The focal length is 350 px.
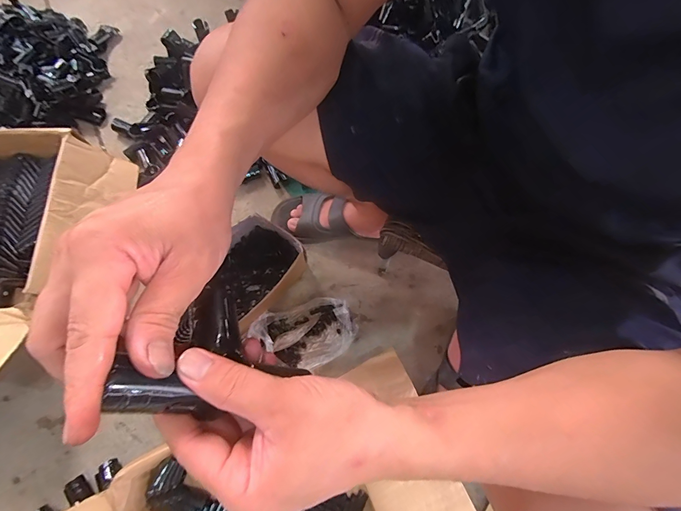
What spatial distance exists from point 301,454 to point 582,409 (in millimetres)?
182

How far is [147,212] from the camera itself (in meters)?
0.190

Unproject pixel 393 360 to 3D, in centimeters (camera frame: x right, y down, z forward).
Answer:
(8.5, 16.6, 55.0)

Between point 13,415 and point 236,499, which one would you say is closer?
point 236,499

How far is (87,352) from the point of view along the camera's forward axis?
164 millimetres

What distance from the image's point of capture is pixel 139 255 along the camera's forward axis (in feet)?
0.603

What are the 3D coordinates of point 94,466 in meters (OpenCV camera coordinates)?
(-0.420, 0.361, 0.594)

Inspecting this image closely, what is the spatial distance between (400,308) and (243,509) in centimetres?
55.7

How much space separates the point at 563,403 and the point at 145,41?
1.152 metres

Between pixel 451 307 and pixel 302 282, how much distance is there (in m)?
0.311

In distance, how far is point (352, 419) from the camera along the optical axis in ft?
0.635

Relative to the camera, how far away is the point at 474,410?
0.734 ft

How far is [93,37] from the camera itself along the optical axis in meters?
0.879

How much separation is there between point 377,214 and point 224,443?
20.05 inches

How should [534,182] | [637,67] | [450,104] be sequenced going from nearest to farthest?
[637,67] < [534,182] < [450,104]

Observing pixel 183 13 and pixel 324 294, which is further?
pixel 183 13

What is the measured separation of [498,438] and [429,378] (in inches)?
18.43

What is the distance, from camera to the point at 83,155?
0.667m

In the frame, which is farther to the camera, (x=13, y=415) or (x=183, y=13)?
(x=183, y=13)

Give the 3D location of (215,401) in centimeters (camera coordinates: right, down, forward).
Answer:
(-6.8, 7.9, 18.9)

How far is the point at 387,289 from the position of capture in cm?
72.2

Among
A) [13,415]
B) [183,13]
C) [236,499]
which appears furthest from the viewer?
[183,13]

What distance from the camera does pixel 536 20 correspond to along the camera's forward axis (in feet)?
0.776
